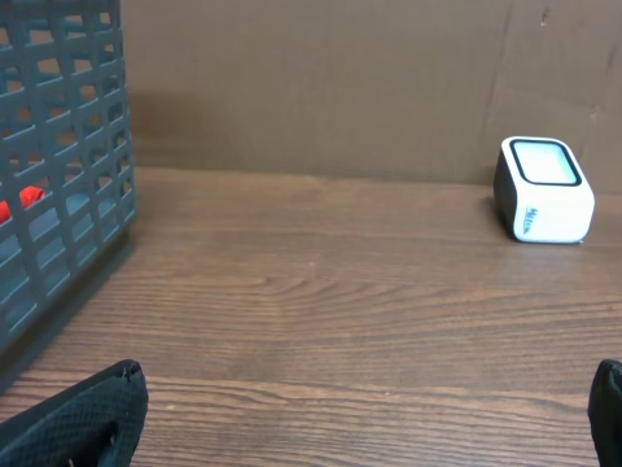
Sideways and up-down adjustment to point the claw at the basket at [36, 88]?
Answer:
19.6 cm left and 4.1 cm up
Given the gripper's current pointing direction, how far ahead of the fingertips is the basket at [36, 88]?
Answer:
About 19.2 cm
